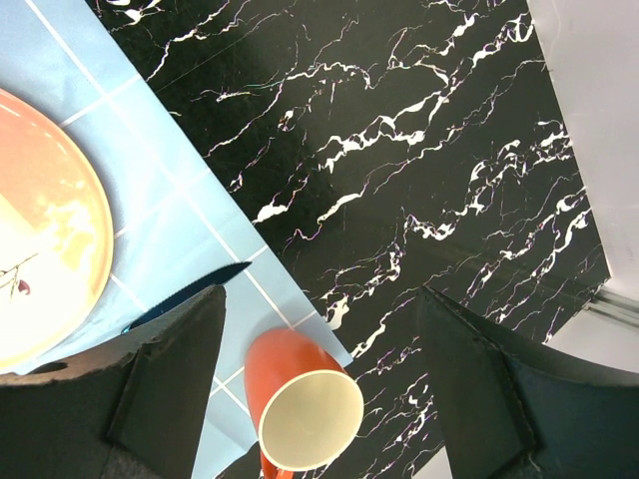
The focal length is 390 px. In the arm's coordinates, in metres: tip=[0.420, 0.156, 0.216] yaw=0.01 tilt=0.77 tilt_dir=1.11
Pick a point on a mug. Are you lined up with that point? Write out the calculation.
Mug: at (305, 409)
Where the gripper would land if lowered straight down: (226, 224)
Offset right in the image: about 0.046 m
Offset up in the image: about -0.153 m
Image right, in the arm's axes = (cos(yaw), sin(yaw)) = (cos(0.01), sin(0.01)) = (1.000, 0.010)
Image up, in the arm's axes = (-sin(yaw), cos(yaw)) = (-0.010, 1.000)
Move = offset right * image right + offset up * image up = 0.046 * (1.000, 0.010) + (-0.153) * (-0.010, 1.000) = (0.048, -0.153) m
New position = tip + move = (0.420, 0.156) + (0.048, -0.153) = (0.468, 0.003) m
Distance to move = sqrt(0.048^2 + (-0.153)^2) = 0.160 m
Lined up (within 0.02 m)? 0.160 >= 0.02, so no
